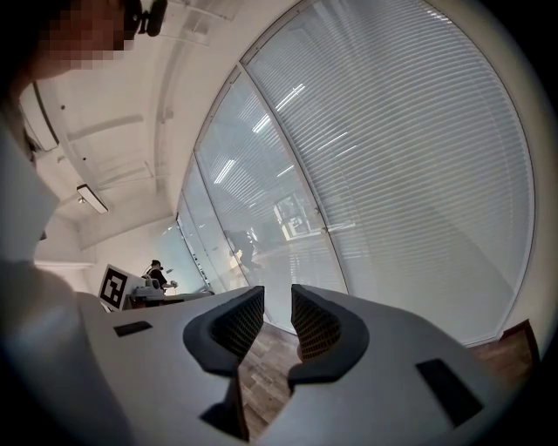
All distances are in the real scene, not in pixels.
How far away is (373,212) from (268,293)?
3.852 ft

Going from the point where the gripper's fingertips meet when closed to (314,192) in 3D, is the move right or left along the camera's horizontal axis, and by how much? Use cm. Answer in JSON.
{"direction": "right", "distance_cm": 19.1}

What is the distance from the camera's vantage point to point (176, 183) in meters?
2.222

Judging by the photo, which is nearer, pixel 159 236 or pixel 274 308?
pixel 274 308

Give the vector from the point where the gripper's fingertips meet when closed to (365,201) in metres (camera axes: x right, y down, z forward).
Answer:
(0.394, -0.139, 0.411)

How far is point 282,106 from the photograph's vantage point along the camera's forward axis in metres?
0.595

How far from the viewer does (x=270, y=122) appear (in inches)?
25.97

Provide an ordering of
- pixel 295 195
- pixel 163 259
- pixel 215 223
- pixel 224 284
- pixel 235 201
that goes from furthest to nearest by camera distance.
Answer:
pixel 163 259, pixel 224 284, pixel 215 223, pixel 235 201, pixel 295 195

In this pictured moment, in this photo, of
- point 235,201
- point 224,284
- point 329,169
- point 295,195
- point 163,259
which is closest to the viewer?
point 329,169

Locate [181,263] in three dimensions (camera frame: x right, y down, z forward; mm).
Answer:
(-2892, 1277, 3368)

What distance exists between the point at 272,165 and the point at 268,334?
182.5 centimetres

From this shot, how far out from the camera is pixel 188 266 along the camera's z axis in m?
3.495

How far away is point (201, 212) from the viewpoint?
1.724m

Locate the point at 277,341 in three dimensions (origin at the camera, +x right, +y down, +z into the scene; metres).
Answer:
(-0.003, 1.352, 1.186)

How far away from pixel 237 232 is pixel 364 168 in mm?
1108

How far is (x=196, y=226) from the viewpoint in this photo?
2111 mm

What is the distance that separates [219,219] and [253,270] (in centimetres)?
67.2

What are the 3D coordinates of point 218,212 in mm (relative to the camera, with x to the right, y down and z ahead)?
(-650, -90, 1369)

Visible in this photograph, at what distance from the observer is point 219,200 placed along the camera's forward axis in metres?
1.280

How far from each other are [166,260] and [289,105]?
4.489 metres

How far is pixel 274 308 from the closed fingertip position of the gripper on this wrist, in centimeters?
148.7

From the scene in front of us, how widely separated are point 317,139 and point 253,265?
114.7cm

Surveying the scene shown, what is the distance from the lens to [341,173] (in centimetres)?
54.9

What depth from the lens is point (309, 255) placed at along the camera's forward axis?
78.3cm

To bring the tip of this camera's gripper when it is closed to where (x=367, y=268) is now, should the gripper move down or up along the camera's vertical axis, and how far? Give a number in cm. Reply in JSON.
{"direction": "down", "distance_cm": 19.2}

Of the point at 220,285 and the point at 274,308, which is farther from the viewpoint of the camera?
the point at 220,285

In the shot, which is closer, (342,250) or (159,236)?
(342,250)
